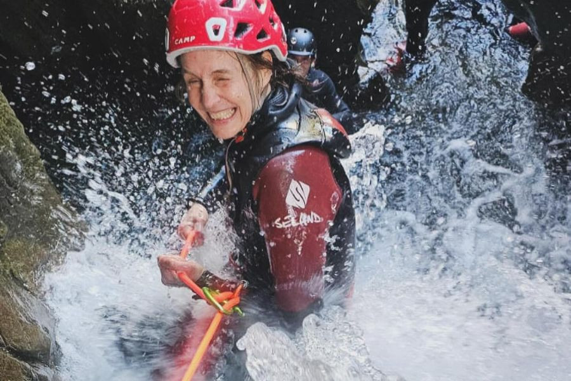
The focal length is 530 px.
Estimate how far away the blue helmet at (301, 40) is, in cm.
506.6
